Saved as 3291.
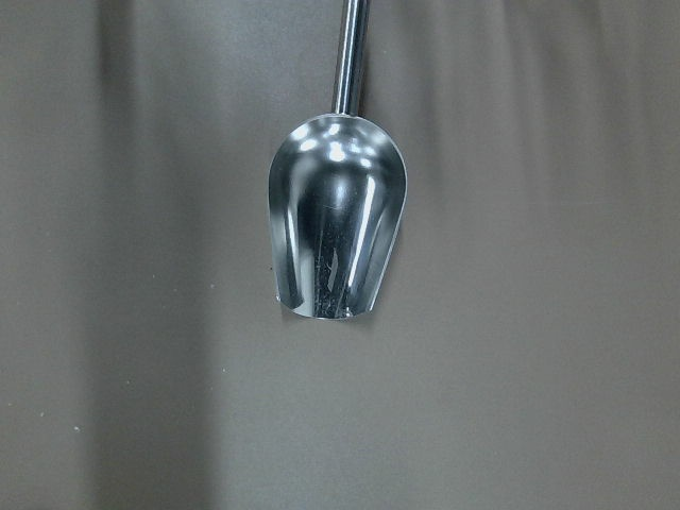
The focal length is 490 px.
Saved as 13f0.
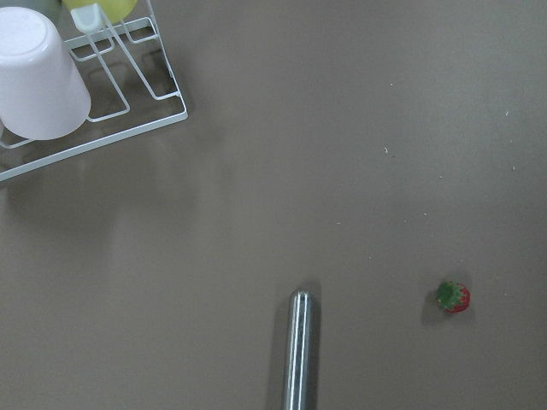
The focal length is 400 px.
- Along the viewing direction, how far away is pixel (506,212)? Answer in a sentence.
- From where the picture was taken, pixel (506,212) is about 45.5 cm away.
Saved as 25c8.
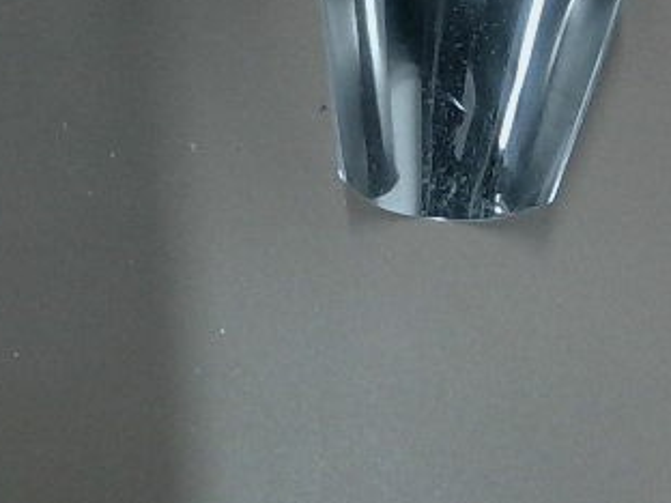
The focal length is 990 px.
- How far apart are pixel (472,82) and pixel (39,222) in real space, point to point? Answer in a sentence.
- The 3D distance between pixel (472,82) and pixel (39,222) comes to 15.2 cm.
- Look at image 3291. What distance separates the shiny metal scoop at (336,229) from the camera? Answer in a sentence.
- The z-distance from the camera to the shiny metal scoop at (336,229) is 34.6 cm.
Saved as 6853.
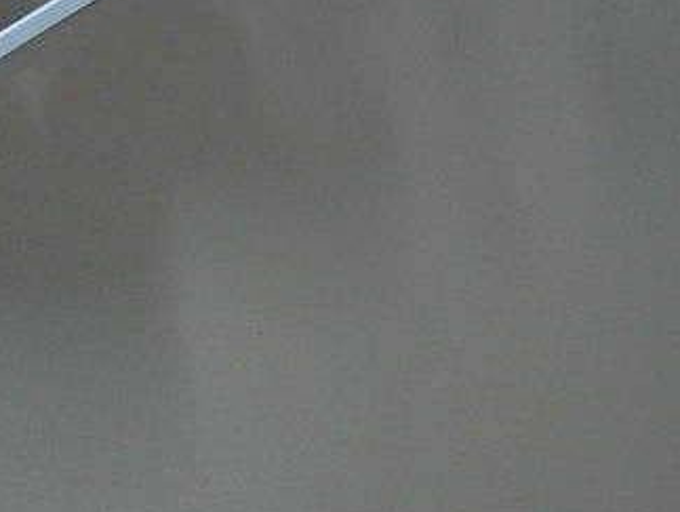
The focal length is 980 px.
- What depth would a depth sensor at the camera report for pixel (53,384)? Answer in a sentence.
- Measured from the camera, pixel (53,384) is 34.4 cm away.
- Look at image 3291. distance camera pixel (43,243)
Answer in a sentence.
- The distance between the camera and pixel (43,243) comes out to 36.0 cm.
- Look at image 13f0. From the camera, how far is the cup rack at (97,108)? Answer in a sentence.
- The range from the camera to the cup rack at (97,108) is 44.5 cm.
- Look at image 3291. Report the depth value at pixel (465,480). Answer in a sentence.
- The distance between the camera and pixel (465,480) comes out to 37.7 cm.
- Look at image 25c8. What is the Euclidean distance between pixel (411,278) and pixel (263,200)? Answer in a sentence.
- The distance separating pixel (411,278) and pixel (263,200) is roughly 5.7 cm.
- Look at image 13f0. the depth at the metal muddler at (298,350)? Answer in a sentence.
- The camera is separated from the metal muddler at (298,350) by 38.5 cm.
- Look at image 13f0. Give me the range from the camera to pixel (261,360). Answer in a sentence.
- The camera depth at pixel (261,360) is 39.2 cm.
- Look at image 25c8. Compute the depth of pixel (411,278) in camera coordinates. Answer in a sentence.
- The picture puts pixel (411,278) at a depth of 34.0 cm.
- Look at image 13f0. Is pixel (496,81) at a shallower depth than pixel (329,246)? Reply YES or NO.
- NO
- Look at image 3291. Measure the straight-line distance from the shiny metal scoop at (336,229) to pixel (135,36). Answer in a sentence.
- The straight-line distance between the shiny metal scoop at (336,229) and pixel (135,36) is 21.3 cm.
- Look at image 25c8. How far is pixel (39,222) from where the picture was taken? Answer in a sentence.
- Pixel (39,222) lies at roughly 34.1 cm from the camera.
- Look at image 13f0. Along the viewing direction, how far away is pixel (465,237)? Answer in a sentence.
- The camera is separated from pixel (465,237) by 44.3 cm.
